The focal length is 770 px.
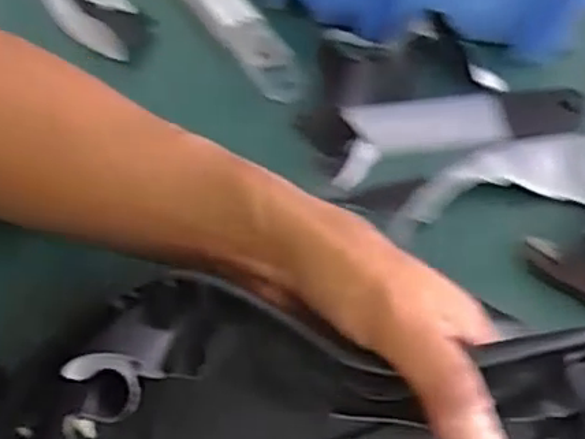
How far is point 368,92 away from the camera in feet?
1.321

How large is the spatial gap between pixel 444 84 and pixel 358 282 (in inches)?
6.87

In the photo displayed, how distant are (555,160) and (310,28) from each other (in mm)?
148

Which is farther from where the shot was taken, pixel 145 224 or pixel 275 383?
pixel 145 224

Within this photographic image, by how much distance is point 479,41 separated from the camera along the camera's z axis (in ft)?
1.377

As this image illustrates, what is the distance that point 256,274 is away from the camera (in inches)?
11.85

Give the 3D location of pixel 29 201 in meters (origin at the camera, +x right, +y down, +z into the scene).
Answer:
(-0.108, -0.008, 0.313)

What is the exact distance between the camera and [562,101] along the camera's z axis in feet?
1.350

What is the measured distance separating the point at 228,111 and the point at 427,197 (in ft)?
0.383

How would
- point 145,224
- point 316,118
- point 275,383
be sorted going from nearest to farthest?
point 275,383 → point 145,224 → point 316,118

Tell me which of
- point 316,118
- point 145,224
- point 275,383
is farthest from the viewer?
point 316,118

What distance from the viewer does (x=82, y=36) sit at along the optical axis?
415 millimetres

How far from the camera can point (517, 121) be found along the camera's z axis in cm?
40.7

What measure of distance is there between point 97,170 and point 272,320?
0.093 m

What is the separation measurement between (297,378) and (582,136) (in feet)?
0.730

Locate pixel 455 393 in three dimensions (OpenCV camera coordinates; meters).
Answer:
(0.053, 0.056, 0.252)

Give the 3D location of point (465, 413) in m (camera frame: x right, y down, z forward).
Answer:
(0.056, 0.062, 0.252)

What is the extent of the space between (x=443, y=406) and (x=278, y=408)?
60 mm

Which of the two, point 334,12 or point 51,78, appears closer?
point 51,78

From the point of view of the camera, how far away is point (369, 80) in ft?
1.325

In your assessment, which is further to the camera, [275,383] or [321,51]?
[321,51]

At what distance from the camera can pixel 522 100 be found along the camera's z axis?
0.411 meters

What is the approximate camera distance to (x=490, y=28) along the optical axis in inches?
15.85
